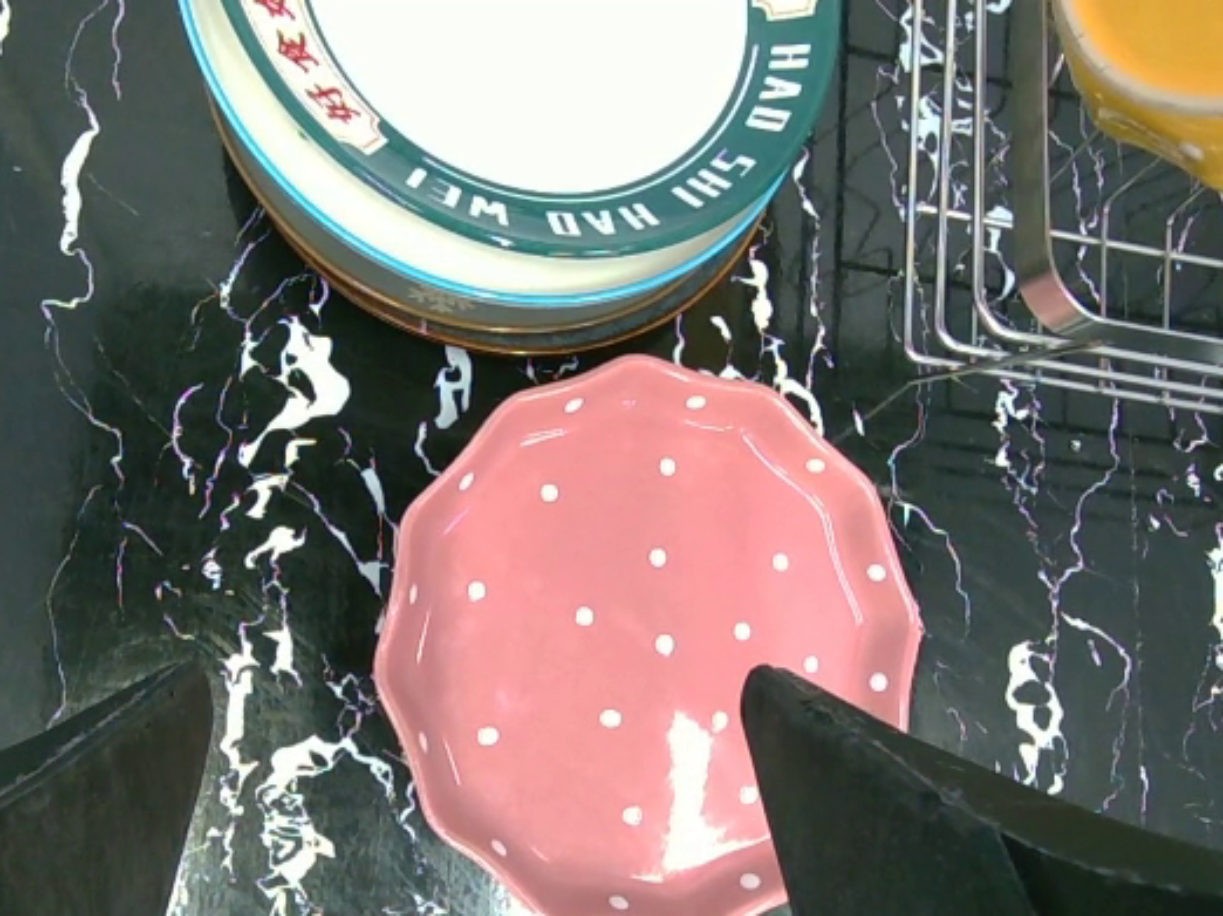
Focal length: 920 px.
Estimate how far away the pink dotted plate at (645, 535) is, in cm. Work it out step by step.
True span ~ 19.1 cm
Opposite edges: (474, 858), (812, 430)
Span in pixels = sqrt((812 - 474)**2 + (858 - 430)**2) = 545 px
Distance = focal length * true span / span in pixels = 920 * 19.1 / 545 = 32.2 cm
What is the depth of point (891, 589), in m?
0.33
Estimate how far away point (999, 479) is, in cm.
38.3
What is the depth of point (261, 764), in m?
0.32
